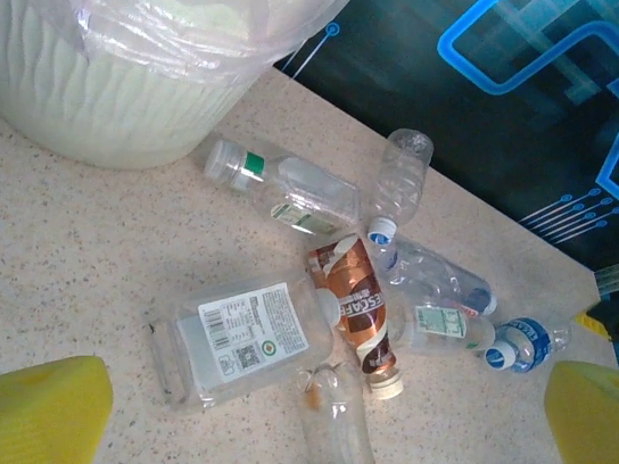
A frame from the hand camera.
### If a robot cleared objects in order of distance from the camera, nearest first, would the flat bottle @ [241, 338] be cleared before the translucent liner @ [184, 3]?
No

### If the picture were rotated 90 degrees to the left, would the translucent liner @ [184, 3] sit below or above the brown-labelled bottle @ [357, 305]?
Below

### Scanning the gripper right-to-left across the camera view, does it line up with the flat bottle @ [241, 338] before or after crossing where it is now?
After

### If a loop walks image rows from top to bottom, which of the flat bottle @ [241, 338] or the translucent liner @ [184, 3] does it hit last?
The flat bottle

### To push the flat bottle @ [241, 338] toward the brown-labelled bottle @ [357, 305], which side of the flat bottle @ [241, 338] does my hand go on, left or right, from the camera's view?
Left

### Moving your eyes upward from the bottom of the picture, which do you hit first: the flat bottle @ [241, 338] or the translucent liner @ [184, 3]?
The flat bottle

